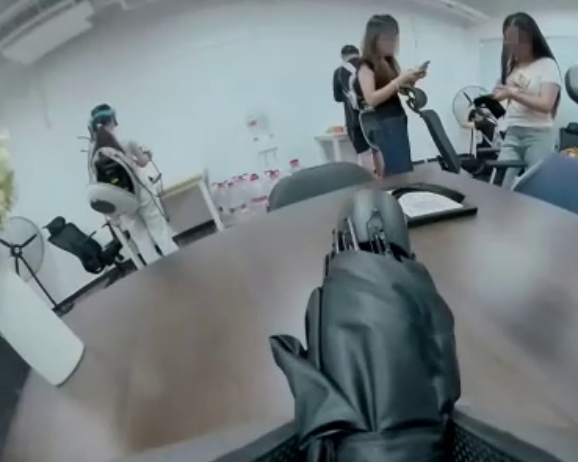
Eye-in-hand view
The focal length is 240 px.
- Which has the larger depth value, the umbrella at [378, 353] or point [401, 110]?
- Point [401, 110], by depth.
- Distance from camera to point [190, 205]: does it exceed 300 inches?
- No.
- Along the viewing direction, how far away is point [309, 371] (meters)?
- Close to 0.082 meters.
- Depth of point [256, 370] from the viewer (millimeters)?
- The depth is 200 millimeters.
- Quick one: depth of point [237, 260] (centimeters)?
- Close to 42.0 centimeters.
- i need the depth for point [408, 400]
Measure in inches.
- 2.4 inches from the camera.
